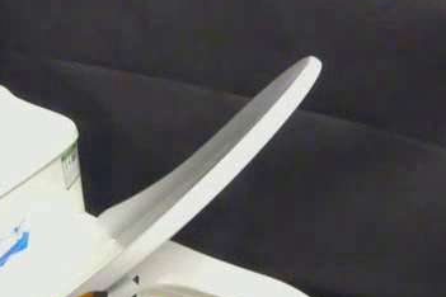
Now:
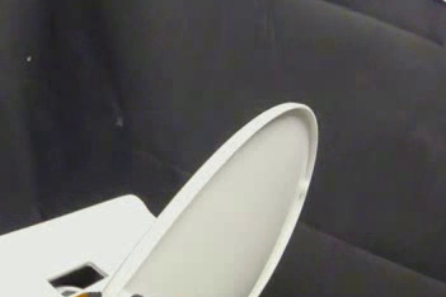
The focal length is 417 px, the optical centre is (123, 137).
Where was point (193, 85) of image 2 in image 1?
out of view
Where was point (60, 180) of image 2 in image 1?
out of view
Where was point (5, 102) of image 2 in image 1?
out of view
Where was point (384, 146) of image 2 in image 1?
out of view
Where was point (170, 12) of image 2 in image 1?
out of view
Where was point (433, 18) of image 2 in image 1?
out of view
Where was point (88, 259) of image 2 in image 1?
out of view
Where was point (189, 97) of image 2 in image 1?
out of view
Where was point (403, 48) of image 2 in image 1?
out of view
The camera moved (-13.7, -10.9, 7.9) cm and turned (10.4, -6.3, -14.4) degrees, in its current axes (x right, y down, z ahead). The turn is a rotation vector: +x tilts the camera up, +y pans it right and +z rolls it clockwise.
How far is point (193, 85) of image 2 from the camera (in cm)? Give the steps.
In image 1: out of view, so can't triangulate
Depth: about 74.8 cm
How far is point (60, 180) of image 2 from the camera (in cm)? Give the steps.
In image 1: out of view, so can't triangulate
Depth: about 101.1 cm
